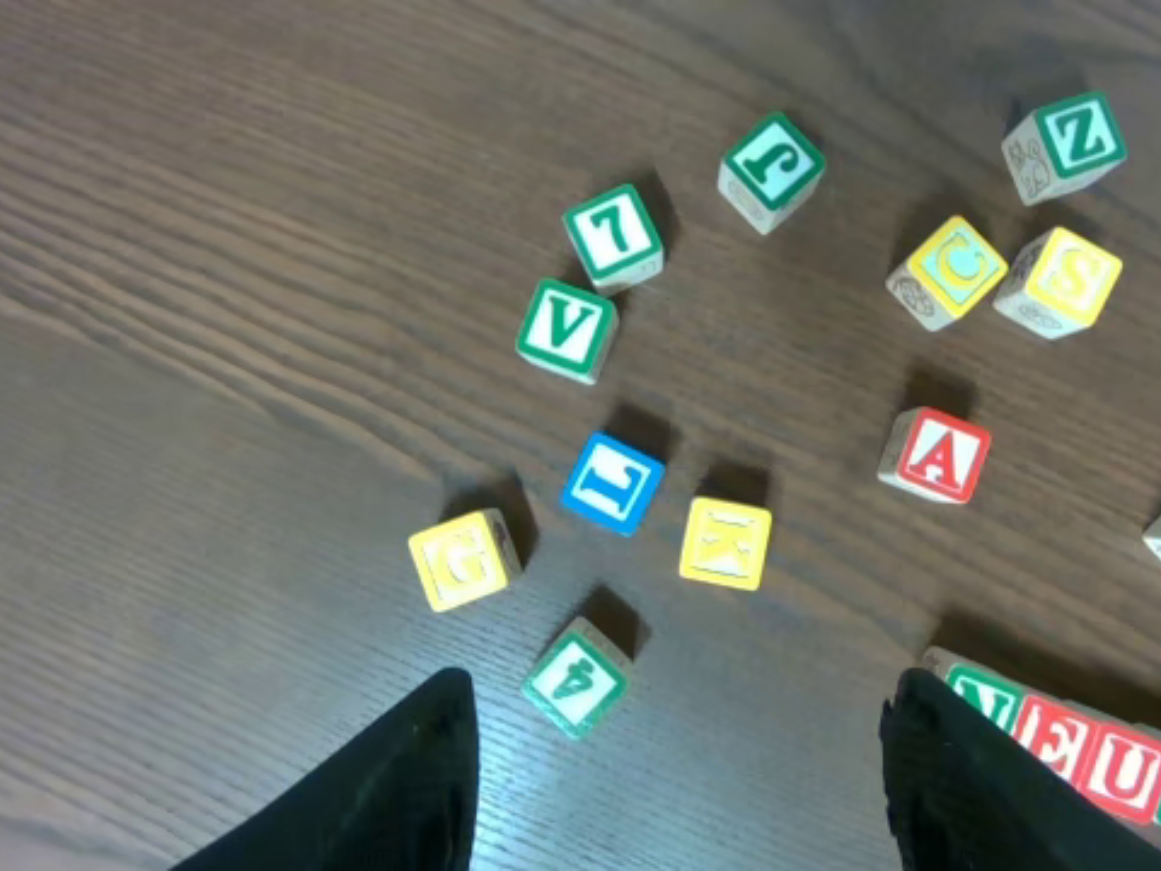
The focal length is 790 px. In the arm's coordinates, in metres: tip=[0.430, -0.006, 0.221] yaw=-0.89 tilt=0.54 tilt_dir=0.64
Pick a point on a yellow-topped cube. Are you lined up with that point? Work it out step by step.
Yellow-topped cube: pixel (951, 269)
Where the gripper would land: (655, 562)
Offset right in the image ≈ 0.110 m
Offset up in the image ≈ 0.114 m
Image right, in the arm's axes = (cos(yaw), sin(yaw)) = (cos(-0.89), sin(-0.89)) = (0.629, -0.777)
Image up, in the arm's axes = (-sin(yaw), cos(yaw)) = (0.777, 0.629)
Move = offset right × image right + offset up × image up = 0.110 × (0.629, -0.777) + 0.114 × (0.777, 0.629) = (0.158, -0.014) m
Goal = tip + move = (0.430, -0.006) + (0.158, -0.014) = (0.588, -0.020) m
Length of the move = √(0.158² + (-0.014)²) = 0.159 m
Lined up (within 0.02 m)? 0.159 ≥ 0.02, so no
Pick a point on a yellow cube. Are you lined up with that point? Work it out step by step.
Yellow cube: pixel (721, 548)
Where the gripper would land: (655, 562)
Offset right in the image ≈ 0.024 m
Offset up in the image ≈ 0.008 m
Image right, in the arm's axes = (cos(yaw), sin(yaw)) = (cos(-0.89), sin(-0.89)) = (0.629, -0.777)
Image up, in the arm's axes = (-sin(yaw), cos(yaw)) = (0.777, 0.629)
Move = offset right × image right + offset up × image up = 0.024 × (0.629, -0.777) + 0.008 × (0.777, 0.629) = (0.021, -0.014) m
Goal = tip + move = (0.430, -0.006) + (0.021, -0.014) = (0.451, -0.020) m
Length of the move = √(0.021² + (-0.014)²) = 0.025 m
Lined up (within 0.02 m)? 0.025 ≥ 0.02, so no
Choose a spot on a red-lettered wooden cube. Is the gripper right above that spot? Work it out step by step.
Red-lettered wooden cube: pixel (937, 448)
Where the gripper would land: (655, 562)
Offset right in the image ≈ 0.105 m
Offset up in the image ≈ 0.047 m
Image right, in the arm's axes = (cos(yaw), sin(yaw)) = (cos(-0.89), sin(-0.89)) = (0.629, -0.777)
Image up, in the arm's axes = (-sin(yaw), cos(yaw)) = (0.777, 0.629)
Move = offset right × image right + offset up × image up = 0.105 × (0.629, -0.777) + 0.047 × (0.777, 0.629) = (0.103, -0.052) m
Goal = tip + move = (0.430, -0.006) + (0.103, -0.052) = (0.533, -0.058) m
Length of the move = √(0.103² + (-0.052)²) = 0.115 m
Lined up (within 0.02 m)? 0.115 ≥ 0.02, so no
